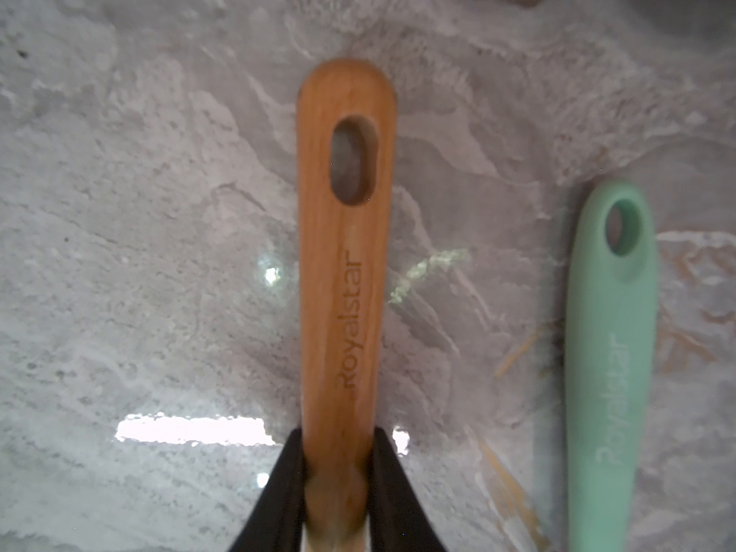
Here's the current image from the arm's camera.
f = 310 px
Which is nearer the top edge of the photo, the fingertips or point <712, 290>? Point <712, 290> is closer to the top edge than the fingertips.
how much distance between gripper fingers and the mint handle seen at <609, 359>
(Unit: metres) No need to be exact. Something like 0.08 m.
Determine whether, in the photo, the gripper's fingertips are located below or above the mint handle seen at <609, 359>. The gripper's fingertips appear below the mint handle seen at <609, 359> in the photo.
